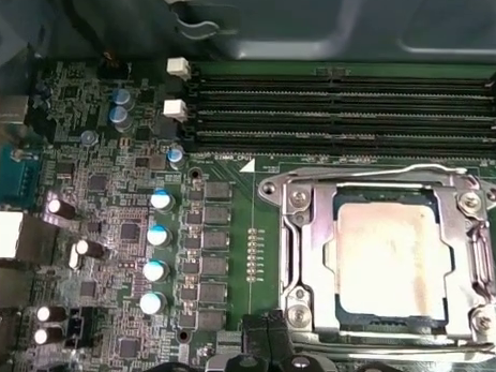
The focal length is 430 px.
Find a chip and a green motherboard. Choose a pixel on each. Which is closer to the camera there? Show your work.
Chip: at (211, 292), depth: about 16.5 cm
Green motherboard: at (108, 177), depth: about 18.7 cm
Depths: 16.5 < 18.7
Answer: chip
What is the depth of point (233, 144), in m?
0.19
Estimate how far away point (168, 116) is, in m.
0.18
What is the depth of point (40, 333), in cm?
15.6
